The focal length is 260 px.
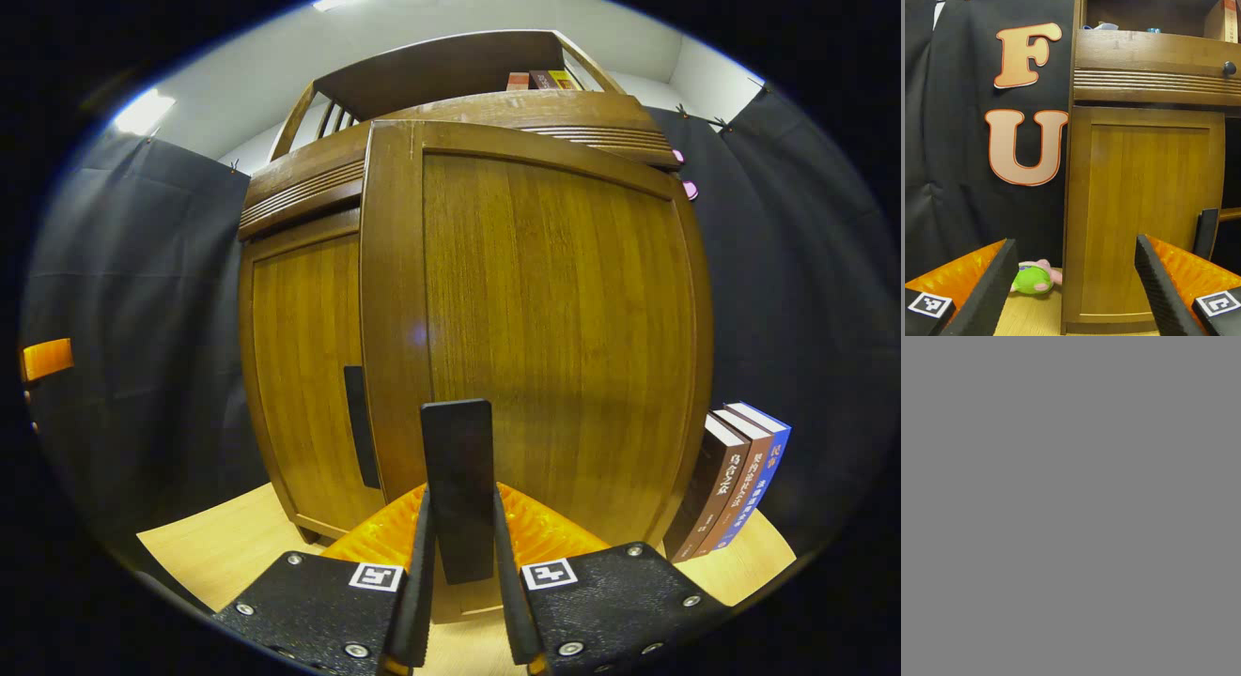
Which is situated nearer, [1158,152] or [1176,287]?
[1176,287]

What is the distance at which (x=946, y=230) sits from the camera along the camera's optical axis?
0.953m

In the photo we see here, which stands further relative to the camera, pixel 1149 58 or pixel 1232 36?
pixel 1232 36

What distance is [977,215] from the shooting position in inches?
42.31

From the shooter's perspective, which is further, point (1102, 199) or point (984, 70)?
point (984, 70)

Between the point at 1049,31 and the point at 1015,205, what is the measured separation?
2.872 ft

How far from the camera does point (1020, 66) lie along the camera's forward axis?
955 mm

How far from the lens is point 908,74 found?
30.79 inches

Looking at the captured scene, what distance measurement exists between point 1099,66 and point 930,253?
99.0 centimetres

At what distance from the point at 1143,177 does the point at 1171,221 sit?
0.110m

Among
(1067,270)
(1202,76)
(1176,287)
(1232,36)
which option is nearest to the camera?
(1176,287)

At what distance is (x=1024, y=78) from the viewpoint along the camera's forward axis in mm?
955

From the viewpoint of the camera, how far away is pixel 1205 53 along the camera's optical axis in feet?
1.273

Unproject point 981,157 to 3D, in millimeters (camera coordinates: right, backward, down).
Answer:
(-387, -1016, -41)

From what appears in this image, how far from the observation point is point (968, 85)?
0.990 m

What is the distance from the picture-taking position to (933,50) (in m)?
0.913

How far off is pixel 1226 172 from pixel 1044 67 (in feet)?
2.718

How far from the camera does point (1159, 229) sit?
43.1cm

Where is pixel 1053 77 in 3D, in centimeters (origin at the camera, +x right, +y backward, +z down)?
(-8.2, -95.0, -40.9)

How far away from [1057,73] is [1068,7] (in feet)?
1.384

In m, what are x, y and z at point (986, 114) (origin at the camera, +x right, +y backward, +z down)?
(-0.359, -0.977, -0.240)

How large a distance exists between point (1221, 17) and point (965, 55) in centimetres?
107.3

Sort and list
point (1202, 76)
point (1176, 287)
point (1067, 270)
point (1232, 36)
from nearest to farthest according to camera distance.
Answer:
point (1176, 287), point (1202, 76), point (1067, 270), point (1232, 36)
